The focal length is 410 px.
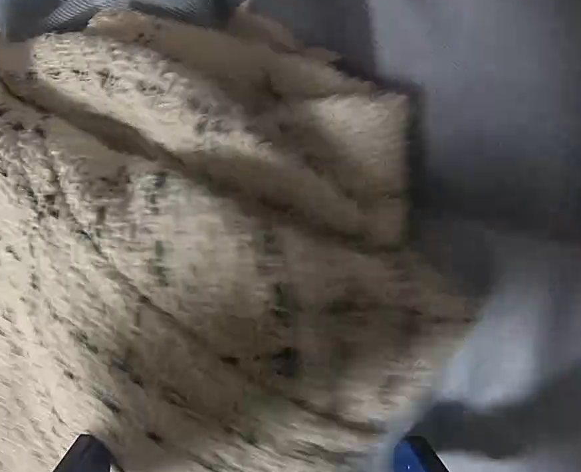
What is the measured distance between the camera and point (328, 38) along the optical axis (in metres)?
0.106

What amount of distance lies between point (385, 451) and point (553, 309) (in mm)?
61

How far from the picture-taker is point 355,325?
0.267 ft

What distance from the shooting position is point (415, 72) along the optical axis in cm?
9.8

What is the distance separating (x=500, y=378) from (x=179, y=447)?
0.085 metres

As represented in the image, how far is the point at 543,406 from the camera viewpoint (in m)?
0.087

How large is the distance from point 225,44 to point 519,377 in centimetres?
11.5

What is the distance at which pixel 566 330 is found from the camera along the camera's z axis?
0.085 m

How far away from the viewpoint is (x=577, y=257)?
0.084m

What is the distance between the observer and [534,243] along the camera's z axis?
0.089m

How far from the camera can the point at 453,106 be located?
0.095m

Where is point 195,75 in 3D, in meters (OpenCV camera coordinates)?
(-0.021, -0.038, 0.089)

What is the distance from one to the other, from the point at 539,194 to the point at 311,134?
57 mm

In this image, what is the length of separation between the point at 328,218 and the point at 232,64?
48 mm

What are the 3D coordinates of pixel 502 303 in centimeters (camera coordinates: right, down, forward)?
(5.3, 1.4, 9.2)

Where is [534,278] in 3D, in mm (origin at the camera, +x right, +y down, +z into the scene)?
(61, 7, 89)

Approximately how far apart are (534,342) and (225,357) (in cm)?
7.7

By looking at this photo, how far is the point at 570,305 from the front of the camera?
0.279 feet
